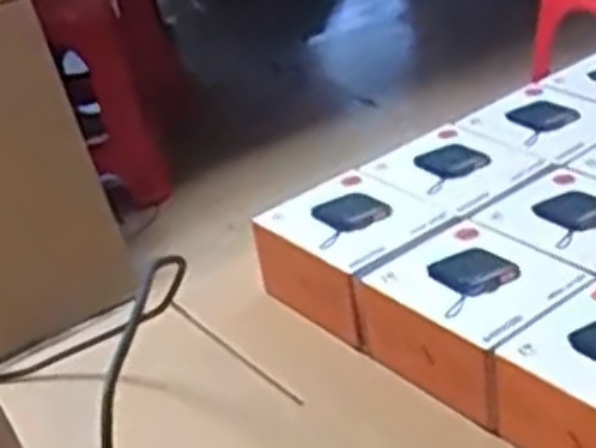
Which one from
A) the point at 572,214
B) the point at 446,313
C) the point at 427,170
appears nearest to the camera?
the point at 446,313

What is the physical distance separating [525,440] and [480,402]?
0.04 m

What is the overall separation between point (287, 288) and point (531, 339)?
0.20m

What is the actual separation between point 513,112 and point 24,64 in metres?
0.89

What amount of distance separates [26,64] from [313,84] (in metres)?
1.00

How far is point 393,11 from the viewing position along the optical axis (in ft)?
8.76

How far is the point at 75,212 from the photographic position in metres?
1.49

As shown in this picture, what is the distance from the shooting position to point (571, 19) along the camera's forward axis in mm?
1597

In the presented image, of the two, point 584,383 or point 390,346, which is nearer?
point 584,383

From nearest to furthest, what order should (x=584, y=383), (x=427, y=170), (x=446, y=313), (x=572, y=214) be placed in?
(x=584, y=383), (x=446, y=313), (x=572, y=214), (x=427, y=170)

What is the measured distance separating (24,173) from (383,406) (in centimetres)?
92.6

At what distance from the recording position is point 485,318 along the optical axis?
59.5cm

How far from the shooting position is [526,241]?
2.156 feet

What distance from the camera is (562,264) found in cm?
62.5

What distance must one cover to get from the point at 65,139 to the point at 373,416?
975 millimetres

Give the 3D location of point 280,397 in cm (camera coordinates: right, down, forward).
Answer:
(-1.1, 11.2, 65.4)

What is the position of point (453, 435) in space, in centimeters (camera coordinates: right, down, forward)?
(9.3, 12.7, 60.3)

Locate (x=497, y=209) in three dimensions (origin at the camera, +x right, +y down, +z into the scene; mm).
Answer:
(135, -10, 686)

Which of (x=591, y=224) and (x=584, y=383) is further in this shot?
(x=591, y=224)

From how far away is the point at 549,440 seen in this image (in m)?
0.56

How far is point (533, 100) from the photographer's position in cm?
83.4

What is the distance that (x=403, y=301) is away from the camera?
0.62 m

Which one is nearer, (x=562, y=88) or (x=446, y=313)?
(x=446, y=313)
